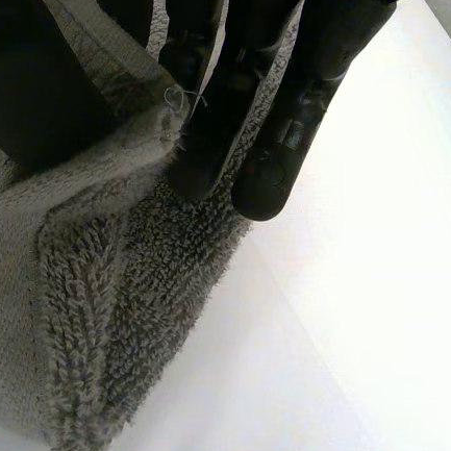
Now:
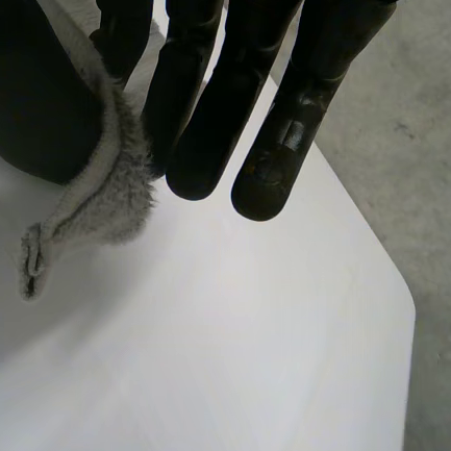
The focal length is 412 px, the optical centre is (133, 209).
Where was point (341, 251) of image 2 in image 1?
out of view
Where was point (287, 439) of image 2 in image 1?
out of view
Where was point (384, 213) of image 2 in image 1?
out of view
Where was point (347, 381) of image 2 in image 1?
out of view
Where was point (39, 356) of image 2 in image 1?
[230, 293]
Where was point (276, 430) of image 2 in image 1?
out of view
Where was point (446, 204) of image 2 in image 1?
out of view
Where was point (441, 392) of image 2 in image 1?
out of view
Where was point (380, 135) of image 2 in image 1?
out of view
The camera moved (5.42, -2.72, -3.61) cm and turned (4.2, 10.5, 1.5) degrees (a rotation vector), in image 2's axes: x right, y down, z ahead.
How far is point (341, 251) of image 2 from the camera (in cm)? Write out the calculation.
In image 1: out of view, so can't triangulate
Depth ≈ 49.6 cm
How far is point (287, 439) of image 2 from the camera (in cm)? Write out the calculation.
In image 1: out of view, so can't triangulate
Depth ≈ 28.4 cm
